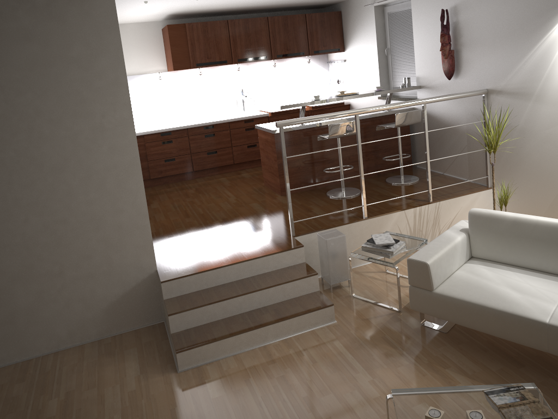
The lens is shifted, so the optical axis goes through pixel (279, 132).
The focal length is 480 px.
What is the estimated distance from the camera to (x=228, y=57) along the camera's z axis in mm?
6940

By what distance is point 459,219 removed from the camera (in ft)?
16.2

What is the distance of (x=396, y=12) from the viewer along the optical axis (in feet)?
21.0

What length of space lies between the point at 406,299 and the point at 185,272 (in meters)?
1.79

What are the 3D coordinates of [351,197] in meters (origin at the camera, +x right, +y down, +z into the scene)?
(0.79, 0.71, 5.25)

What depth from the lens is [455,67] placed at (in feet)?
17.4

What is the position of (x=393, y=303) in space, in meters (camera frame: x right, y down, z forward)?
(0.93, 1.37, 3.85)

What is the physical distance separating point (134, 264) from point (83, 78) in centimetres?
151

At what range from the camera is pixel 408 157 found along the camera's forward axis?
224 inches

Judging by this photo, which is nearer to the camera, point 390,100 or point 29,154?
point 29,154

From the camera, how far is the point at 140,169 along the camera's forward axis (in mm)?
3773

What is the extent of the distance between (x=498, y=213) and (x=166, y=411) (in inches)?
104

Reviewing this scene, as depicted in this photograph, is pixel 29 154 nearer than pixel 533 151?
Yes

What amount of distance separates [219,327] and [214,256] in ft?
2.20

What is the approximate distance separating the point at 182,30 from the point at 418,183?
12.4 ft

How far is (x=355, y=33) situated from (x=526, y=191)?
3541 mm

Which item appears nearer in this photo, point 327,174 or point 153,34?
point 327,174

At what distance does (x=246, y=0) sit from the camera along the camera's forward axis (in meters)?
6.00

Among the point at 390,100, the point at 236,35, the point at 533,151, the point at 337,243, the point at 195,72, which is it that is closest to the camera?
the point at 337,243

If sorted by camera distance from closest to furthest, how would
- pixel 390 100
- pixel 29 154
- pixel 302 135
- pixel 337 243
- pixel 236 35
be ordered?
pixel 29 154 < pixel 337 243 < pixel 302 135 < pixel 390 100 < pixel 236 35

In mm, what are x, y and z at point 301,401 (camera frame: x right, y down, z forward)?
(133, 1609, 2866)

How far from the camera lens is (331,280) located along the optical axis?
162 inches

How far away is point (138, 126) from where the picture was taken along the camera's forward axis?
284 inches
